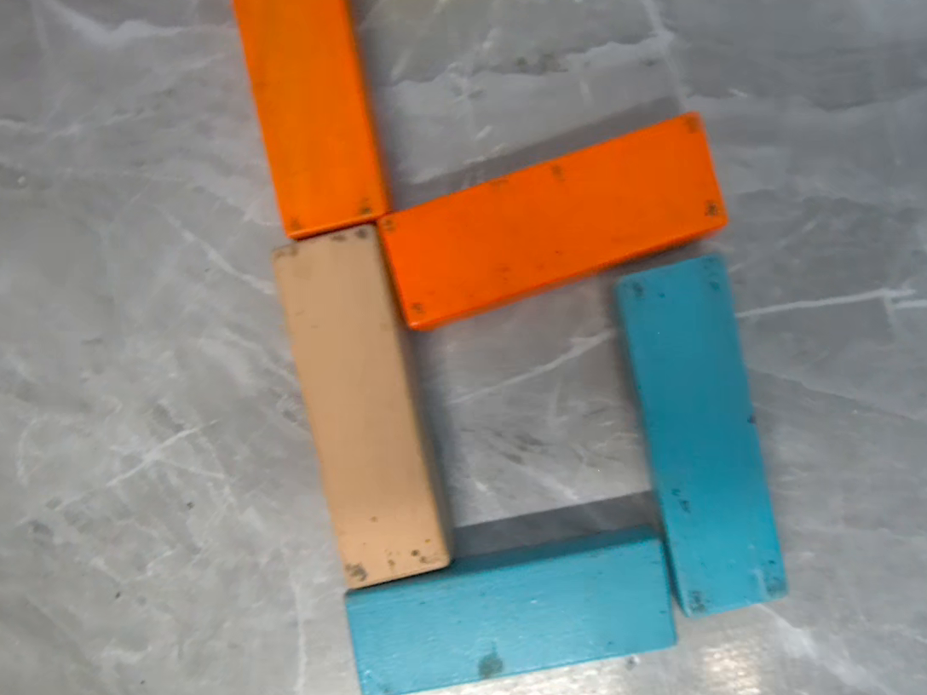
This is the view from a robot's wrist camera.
1. Quick check: width of the tan block near (354, 364) in millimeters? Tell me briefly.
31 mm
2. What's the physical length of the teal block near (531, 609) in millimeters? Answer in a sentence.
That's around 89 mm.
3. longest dimension the orange plank near (627, 197)
Answer in millimeters. Tell me briefly.
Roughly 89 mm.
4. Can you measure the teal block near (531, 609) to the orange plank near (627, 197) in millimeters? Tell me briefly.
Looks like 108 mm.
